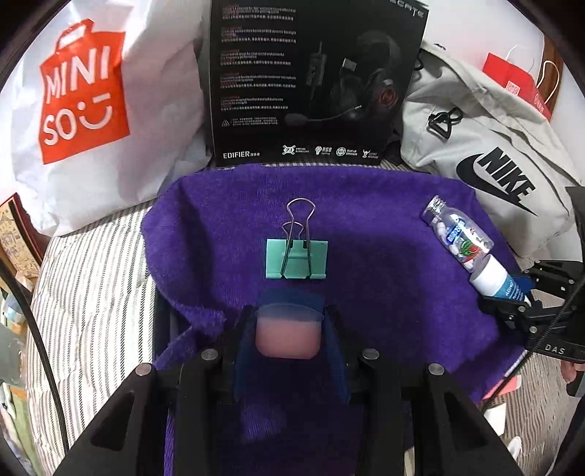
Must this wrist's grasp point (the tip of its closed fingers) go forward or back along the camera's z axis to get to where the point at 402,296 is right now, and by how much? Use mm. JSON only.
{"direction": "forward", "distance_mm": 23}

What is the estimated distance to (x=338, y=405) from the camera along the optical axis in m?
0.108

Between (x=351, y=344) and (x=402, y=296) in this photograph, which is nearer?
(x=351, y=344)

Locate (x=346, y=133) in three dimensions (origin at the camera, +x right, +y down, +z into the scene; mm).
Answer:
(64, -135, 219)

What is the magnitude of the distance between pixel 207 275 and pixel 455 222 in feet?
0.724

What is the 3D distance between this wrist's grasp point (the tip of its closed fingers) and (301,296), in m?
0.024

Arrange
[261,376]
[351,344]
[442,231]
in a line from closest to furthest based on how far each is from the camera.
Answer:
[351,344]
[261,376]
[442,231]

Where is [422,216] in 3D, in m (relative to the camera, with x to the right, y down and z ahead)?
(0.139, -0.038, 0.202)

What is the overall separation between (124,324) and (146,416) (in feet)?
0.364

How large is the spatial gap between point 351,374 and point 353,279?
0.312 feet

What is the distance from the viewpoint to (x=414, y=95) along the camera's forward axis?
19.4 centimetres

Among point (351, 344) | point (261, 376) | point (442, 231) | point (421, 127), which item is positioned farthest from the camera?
point (421, 127)

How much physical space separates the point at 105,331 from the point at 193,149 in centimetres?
18.2

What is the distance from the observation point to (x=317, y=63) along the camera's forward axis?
5.86 inches

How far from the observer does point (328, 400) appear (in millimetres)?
110

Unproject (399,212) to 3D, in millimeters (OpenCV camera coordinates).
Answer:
(112, -42, 205)

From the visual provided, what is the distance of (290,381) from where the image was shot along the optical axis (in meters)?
0.115

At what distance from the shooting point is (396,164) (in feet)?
0.916

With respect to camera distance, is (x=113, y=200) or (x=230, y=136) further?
(x=230, y=136)

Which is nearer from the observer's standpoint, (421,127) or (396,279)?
(396,279)

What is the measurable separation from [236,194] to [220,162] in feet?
0.256

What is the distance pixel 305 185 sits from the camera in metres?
0.182

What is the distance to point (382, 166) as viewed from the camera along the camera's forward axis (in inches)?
10.69

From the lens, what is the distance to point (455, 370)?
120mm

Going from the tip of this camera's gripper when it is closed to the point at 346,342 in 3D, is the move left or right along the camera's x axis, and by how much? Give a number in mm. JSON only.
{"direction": "right", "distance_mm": 24}

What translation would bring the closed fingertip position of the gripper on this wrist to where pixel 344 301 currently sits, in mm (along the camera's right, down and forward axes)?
(38, -2, 17)
